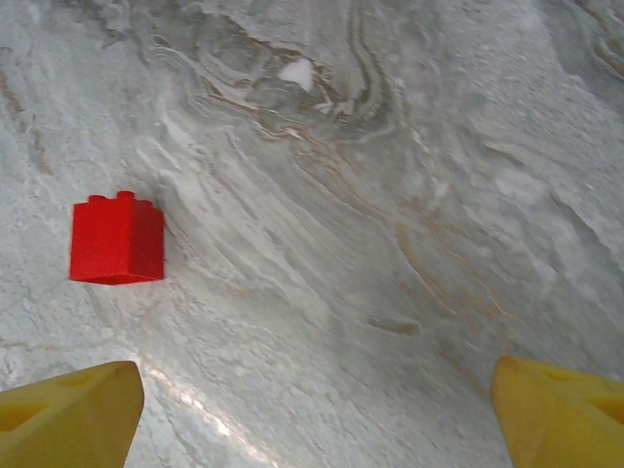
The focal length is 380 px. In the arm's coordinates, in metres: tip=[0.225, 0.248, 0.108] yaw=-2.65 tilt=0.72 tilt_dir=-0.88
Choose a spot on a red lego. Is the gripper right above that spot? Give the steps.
Red lego: pixel (118, 233)
Going straight down, the gripper lands at: (350, 357)
Offset right in the picture: about -0.106 m
Offset up in the picture: about 0.059 m
Picture right, in the arm's axes = (cos(yaw), sin(yaw)) = (cos(-2.65), sin(-2.65)) = (-0.882, -0.472)
Picture up, in the arm's axes = (-sin(yaw), cos(yaw)) = (0.472, -0.882)
Move = offset right * picture right + offset up * picture up = -0.106 * (-0.882, -0.472) + 0.059 * (0.472, -0.882) = (0.121, -0.002) m
Target = tip + move = (0.225, 0.248) + (0.121, -0.002) = (0.346, 0.246) m
Distance to move = sqrt(0.121^2 + (-0.002)^2) = 0.121 m
Lined up (within 0.02 m)? 0.121 >= 0.02, so no
